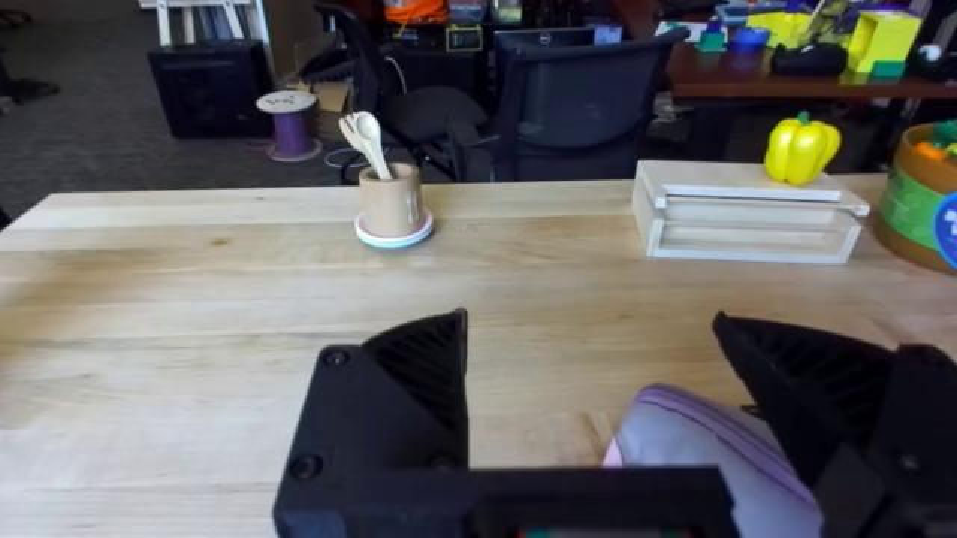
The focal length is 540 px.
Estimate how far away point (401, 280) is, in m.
0.48
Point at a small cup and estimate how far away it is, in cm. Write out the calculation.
Position in the image: (394, 214)
Opposite edges: (362, 204), (420, 196)
Span in pixels = √((420 - 362)² + (204 - 196)²) = 59 px
Actual span ≈ 5.6 cm
Distance = focal length × actual span / span in pixels = 540 × 5.6 / 59 = 51.3 cm
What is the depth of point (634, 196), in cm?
56.5
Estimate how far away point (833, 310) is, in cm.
44.0
